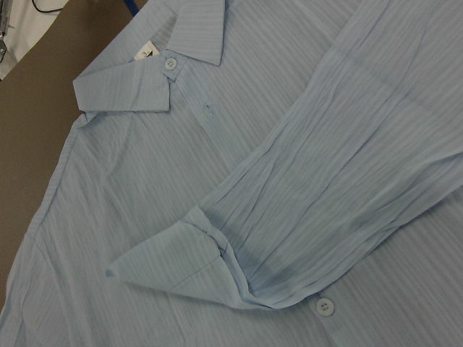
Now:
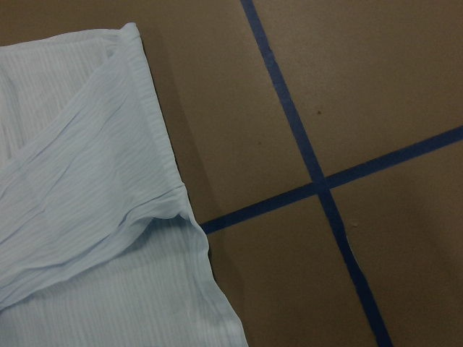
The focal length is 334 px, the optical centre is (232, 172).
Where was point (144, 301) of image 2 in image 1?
out of view
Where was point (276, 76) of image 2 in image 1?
out of view
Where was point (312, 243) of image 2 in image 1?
out of view
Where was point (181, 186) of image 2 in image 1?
out of view
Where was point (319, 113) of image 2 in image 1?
out of view
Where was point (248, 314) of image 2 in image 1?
out of view
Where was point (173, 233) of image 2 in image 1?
out of view
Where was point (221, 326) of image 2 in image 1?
out of view
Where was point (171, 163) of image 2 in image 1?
out of view
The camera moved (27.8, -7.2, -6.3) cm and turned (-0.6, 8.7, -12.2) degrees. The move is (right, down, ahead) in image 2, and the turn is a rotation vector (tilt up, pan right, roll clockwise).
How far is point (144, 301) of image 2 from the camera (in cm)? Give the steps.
In image 1: out of view, so can't triangulate
Estimated depth ≈ 27.7 cm
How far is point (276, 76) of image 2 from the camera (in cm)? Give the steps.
In image 1: out of view, so can't triangulate
Estimated depth ≈ 29.1 cm
